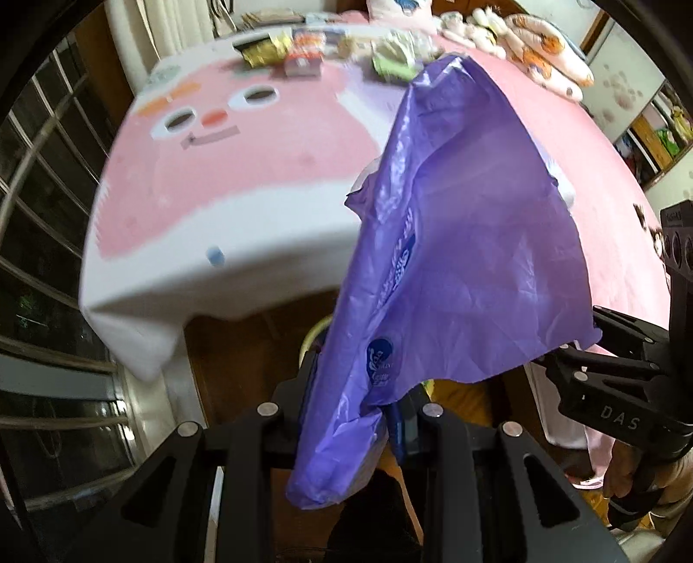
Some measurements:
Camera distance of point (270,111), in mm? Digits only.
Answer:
254
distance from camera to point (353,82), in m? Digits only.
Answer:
0.291
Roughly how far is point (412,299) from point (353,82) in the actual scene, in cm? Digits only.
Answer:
37.1
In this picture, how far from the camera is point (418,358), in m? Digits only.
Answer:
0.069
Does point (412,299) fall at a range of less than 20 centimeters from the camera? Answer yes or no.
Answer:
Yes.
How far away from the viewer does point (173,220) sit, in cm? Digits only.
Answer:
19.8
